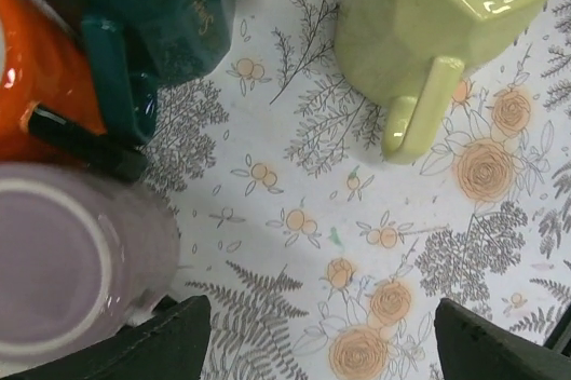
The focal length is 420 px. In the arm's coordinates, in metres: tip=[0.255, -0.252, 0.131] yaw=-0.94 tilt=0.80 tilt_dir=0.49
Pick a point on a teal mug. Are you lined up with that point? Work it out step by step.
Teal mug: at (147, 39)
Going straight down, the gripper lands at: (296, 268)
Offset right in the image ≈ -0.069 m
Offset up in the image ≈ 0.107 m
Image right, in the arm's axes = (cos(yaw), sin(yaw)) = (cos(-0.94), sin(-0.94)) = (0.590, -0.808)
Image up, in the arm's axes = (-sin(yaw), cos(yaw)) = (0.808, 0.590)
Move = offset right × image right + offset up × image up = -0.069 × (0.590, -0.808) + 0.107 × (0.808, 0.590) = (0.046, 0.119) m
Target = tip + move = (0.255, -0.252) + (0.046, 0.119) = (0.301, -0.133) m
Distance to move = √(0.046² + 0.119²) = 0.128 m
Lined up (within 0.02 m)? 0.128 ≥ 0.02, so no
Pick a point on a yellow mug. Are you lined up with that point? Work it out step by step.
Yellow mug: at (406, 44)
Going straight down, the gripper lands at: (296, 268)
Offset right in the image ≈ 0.041 m
Offset up in the image ≈ 0.107 m
Image right, in the arm's axes = (cos(yaw), sin(yaw)) = (cos(-0.94), sin(-0.94)) = (0.590, -0.808)
Image up, in the arm's axes = (-sin(yaw), cos(yaw)) = (0.808, 0.590)
Move = offset right × image right + offset up × image up = 0.041 × (0.590, -0.808) + 0.107 × (0.808, 0.590) = (0.111, 0.030) m
Target = tip + move = (0.255, -0.252) + (0.111, 0.030) = (0.366, -0.222) m
Distance to move = √(0.111² + 0.030²) = 0.115 m
Lined up (within 0.02 m)? 0.115 ≥ 0.02, so no
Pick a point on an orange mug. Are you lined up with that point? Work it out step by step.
Orange mug: at (32, 66)
Going straight down, the gripper lands at: (296, 268)
Offset right in the image ≈ -0.109 m
Offset up in the image ≈ 0.090 m
Image right, in the arm's axes = (cos(yaw), sin(yaw)) = (cos(-0.94), sin(-0.94)) = (0.590, -0.808)
Image up, in the arm's axes = (-sin(yaw), cos(yaw)) = (0.808, 0.590)
Move = offset right × image right + offset up × image up = -0.109 × (0.590, -0.808) + 0.090 × (0.808, 0.590) = (0.008, 0.141) m
Target = tip + move = (0.255, -0.252) + (0.008, 0.141) = (0.263, -0.111) m
Distance to move = √(0.008² + 0.141²) = 0.141 m
Lined up (within 0.02 m)? 0.141 ≥ 0.02, so no
